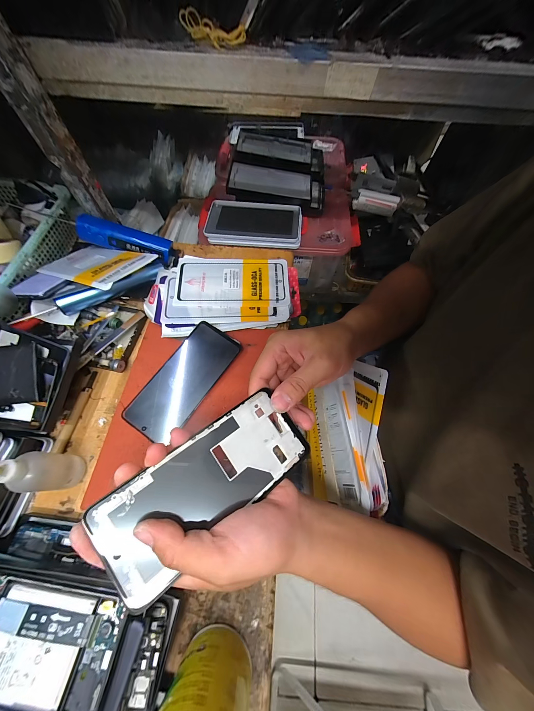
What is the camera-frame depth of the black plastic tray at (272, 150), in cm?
56.0
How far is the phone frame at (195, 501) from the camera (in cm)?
19.9
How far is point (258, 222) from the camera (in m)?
0.482
